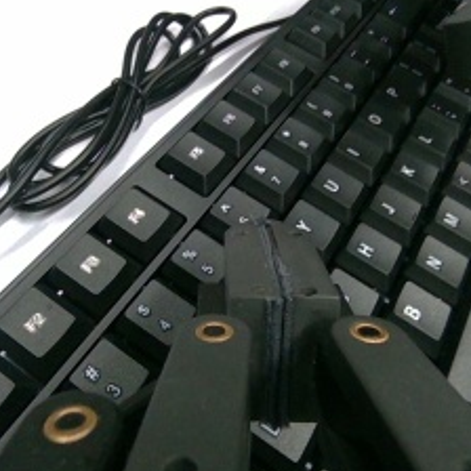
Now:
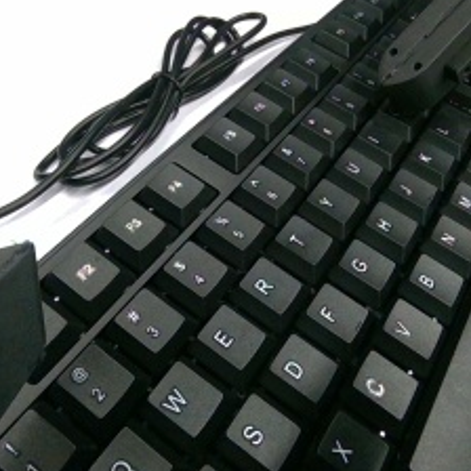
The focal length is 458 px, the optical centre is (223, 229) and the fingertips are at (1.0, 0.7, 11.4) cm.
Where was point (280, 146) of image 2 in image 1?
[252, 163]
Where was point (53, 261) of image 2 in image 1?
out of view
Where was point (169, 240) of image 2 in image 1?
[130, 280]
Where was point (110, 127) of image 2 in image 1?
[66, 141]
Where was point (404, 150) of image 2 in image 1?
[386, 161]
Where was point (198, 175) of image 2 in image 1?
[163, 200]
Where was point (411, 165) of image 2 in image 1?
[393, 179]
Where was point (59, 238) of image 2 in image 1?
[4, 284]
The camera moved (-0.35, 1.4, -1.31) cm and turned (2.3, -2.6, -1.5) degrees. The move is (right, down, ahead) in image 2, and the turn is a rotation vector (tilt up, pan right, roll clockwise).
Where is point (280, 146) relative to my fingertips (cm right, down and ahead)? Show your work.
In image 1: (252, 163)
Lens distortion: small
Without the rotation = (252, 163) rotated by (-2.3, 2.6, 1.5) degrees = (274, 182)
Disparity in y = 182 − 146 = 36 px
Pixels from centre = 182 − 229 = -47 px
Depth = (focal length × move down − pixels from centre × move ahead) / disparity = (458 × 1.4 − (-47) × (-1.31)) / 36 = (641.2 − 61.57) / 36 = 579.63 / 36 = 16.1 cm
Right of the camera = (x − centre x) × depth / focal length = (280 − 223) × 16.1 / 458 = 2.0 cm
Down from the camera = (y − centre y) × depth / focal length = (146 − 229) × 16.1 / 458 = -2.9 cm
From the fingertips = (right, down, depth) − fingertips = (2.0, -2.9, 16.1) − (1.0, 0.7, 11.4) = (1.0, -3.6, 4.7) cm
Is that point where the fingertips would close? no
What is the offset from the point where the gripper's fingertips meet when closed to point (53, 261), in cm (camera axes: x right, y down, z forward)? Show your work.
In image 1: out of view, so can't triangulate
Depth by eye ≈ 12.6 cm
Right of the camera = (x − centre x) × depth / focal length = (53 − 223) × 12.6 / 458 = -4.7 cm
Down from the camera = (y − centre y) × depth / focal length = (261 − 229) × 12.6 / 458 = 0.9 cm
From the fingertips = (right, down, depth) − fingertips = (-4.7, 0.9, 12.6) − (1.0, 0.7, 11.4) = (-5.7, 0.2, 1.2) cm
Is that point where the fingertips would close? no
